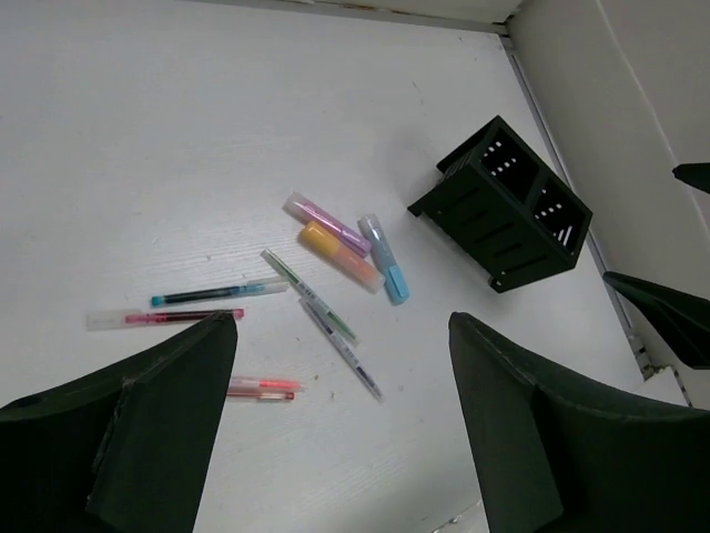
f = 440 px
Of the blue pen at pixel (395, 283) or the green pen at pixel (267, 254), which would a left-moving sweep hit last?
the green pen

Would it be a mistake to describe the green pen at pixel (267, 254) as being to the right of the blue pen at pixel (395, 283) in this photo?
yes

If you covered the half of the photo that does show the black holder box at pixel (499, 202), which half would stay visible, left or right?
left

